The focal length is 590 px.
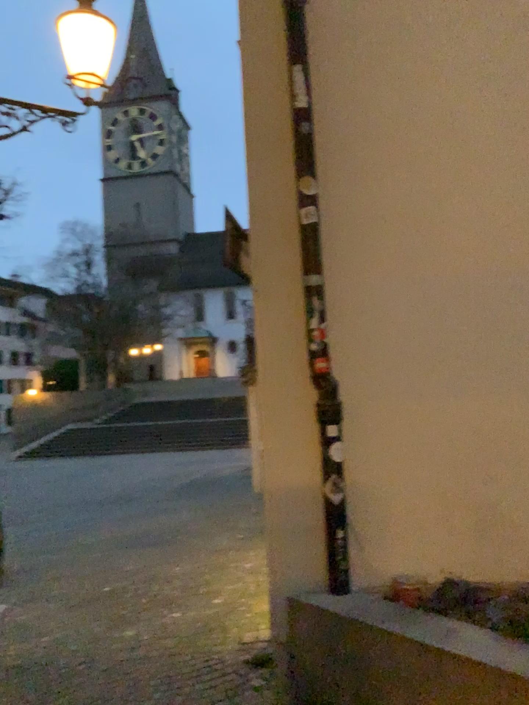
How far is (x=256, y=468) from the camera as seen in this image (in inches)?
111

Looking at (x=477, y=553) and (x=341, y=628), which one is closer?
(x=341, y=628)

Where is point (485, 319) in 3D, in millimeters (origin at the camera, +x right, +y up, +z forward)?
(1046, 120, 2783)

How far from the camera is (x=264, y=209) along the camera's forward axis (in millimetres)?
2889

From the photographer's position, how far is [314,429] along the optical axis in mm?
2809

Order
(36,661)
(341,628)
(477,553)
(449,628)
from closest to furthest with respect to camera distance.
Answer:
(449,628), (341,628), (477,553), (36,661)

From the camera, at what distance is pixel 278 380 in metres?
2.83

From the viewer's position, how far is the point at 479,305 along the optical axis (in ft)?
9.16

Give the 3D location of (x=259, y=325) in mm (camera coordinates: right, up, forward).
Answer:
(-21, 97, 2889)

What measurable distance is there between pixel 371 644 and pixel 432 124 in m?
2.35

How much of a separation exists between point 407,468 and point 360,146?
1575 millimetres

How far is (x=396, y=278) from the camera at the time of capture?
2.84m

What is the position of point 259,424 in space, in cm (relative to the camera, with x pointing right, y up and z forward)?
(-2, -38, 283)

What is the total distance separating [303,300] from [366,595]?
138cm

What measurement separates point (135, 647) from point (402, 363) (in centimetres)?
266

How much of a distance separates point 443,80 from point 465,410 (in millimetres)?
1600

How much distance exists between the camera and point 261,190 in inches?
115

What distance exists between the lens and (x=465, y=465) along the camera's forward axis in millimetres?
2756

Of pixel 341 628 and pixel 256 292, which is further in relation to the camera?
pixel 256 292

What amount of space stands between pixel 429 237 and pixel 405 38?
0.99m

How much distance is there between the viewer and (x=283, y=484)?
110 inches

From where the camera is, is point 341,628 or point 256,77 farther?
point 256,77

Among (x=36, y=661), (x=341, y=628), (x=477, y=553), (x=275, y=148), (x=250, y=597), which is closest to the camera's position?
(x=341, y=628)
